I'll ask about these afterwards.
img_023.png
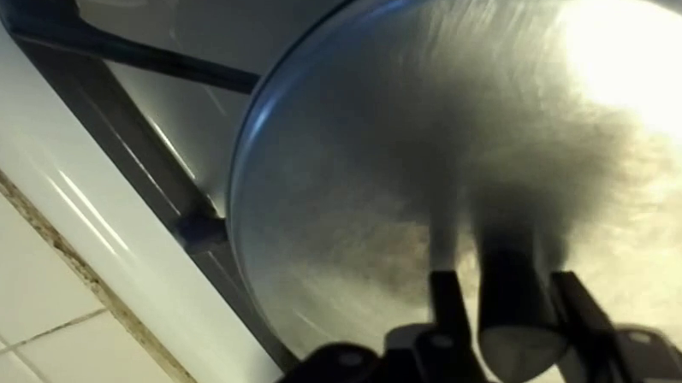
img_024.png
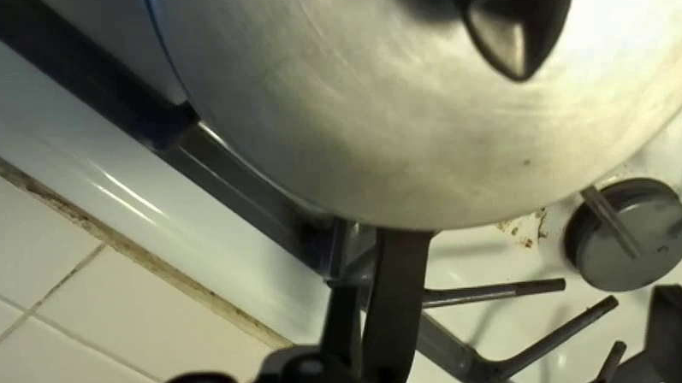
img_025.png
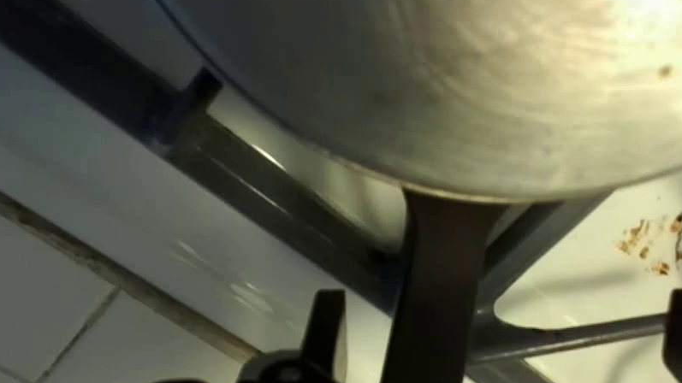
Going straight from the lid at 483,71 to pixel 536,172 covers 0.9 inches.
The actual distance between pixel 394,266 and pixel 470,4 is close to 5.5 inches.
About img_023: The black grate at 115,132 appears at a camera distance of 10.5 inches.
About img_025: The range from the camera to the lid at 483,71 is 4.4 inches.
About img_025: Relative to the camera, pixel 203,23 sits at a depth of 4.6 inches.
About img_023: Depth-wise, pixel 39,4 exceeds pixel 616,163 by 3.4 inches.
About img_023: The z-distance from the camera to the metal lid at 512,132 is 5.6 inches.
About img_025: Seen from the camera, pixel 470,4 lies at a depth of 4.2 inches.
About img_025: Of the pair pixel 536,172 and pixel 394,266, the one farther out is pixel 394,266.
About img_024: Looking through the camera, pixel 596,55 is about 6.2 inches away.
